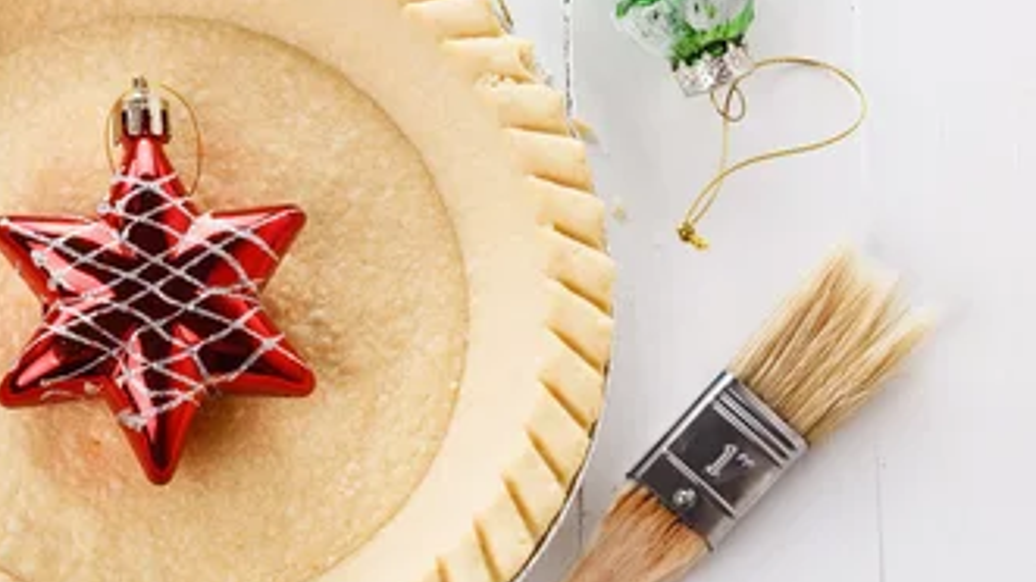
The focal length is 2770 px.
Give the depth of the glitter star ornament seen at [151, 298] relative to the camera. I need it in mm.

About 651 mm

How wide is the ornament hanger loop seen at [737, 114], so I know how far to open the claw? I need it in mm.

About 26 mm

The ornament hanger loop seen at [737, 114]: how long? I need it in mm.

About 60 mm

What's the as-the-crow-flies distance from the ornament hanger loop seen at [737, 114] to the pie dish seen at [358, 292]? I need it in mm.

About 120 mm

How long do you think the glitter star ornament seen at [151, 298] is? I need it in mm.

About 94 mm

